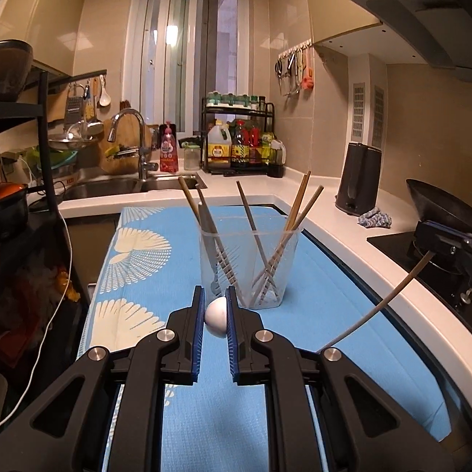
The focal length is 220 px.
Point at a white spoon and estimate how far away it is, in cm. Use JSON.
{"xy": [216, 317], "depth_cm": 11.5}
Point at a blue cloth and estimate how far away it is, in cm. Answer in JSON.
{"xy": [375, 220], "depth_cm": 57.8}
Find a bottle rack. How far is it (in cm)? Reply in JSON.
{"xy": [244, 142], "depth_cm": 110.9}
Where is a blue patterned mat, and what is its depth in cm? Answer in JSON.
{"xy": [324, 291], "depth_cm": 40.7}
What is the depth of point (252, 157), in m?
1.161
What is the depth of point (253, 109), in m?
1.081
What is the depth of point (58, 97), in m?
0.863
